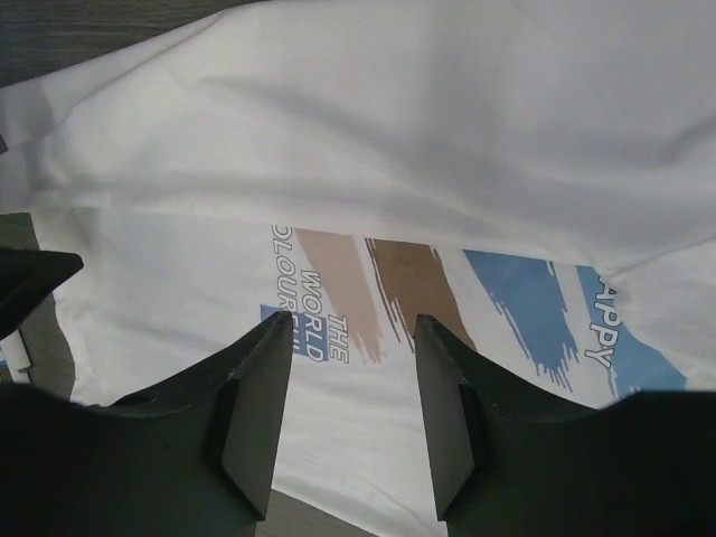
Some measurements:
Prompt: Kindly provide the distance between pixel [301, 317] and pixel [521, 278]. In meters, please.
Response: 0.135 meters

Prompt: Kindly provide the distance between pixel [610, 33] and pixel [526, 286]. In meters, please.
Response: 0.111 meters

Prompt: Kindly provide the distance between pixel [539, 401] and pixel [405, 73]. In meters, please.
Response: 0.171 meters

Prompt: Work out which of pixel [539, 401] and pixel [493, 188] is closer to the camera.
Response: pixel [539, 401]

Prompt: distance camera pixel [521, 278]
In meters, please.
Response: 0.212 meters

